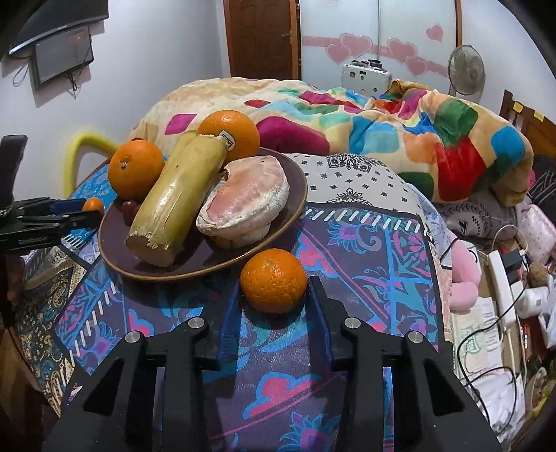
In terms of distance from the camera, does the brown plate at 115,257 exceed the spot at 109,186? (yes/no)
no

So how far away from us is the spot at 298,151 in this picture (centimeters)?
about 38.0 cm

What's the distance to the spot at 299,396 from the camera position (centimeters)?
about 8.3 cm

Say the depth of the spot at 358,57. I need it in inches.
about 50.0 in

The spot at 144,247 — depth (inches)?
about 4.3 in

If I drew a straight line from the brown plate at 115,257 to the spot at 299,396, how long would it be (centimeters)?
about 15.0 cm

